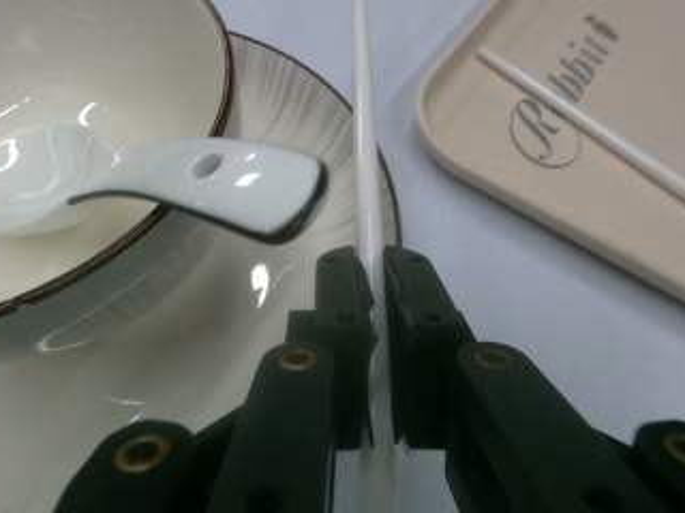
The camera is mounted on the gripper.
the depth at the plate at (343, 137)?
Looks like 0.158 meters.
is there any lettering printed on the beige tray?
Yes, there is dark lettering printed on it.
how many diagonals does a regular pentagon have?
A regular pentagon has five diagonals.
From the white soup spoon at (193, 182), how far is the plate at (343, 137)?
I get 0.089 meters.
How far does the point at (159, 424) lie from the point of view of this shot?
About 0.060 meters.
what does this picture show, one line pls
It shows a robot gripper or hand-held gripper over some tableware on a pale surface.
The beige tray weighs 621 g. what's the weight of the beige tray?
The beige tray weighs 621 g.
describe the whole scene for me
A dark gripper is in the foreground with a thin white stick between its jaws. On the left, a white spoon rests in a dark-rimmed bowl that sits on a plate with a dark rim. A beige tray with another thin white stick on it is at the upper right, all on a pale surface.
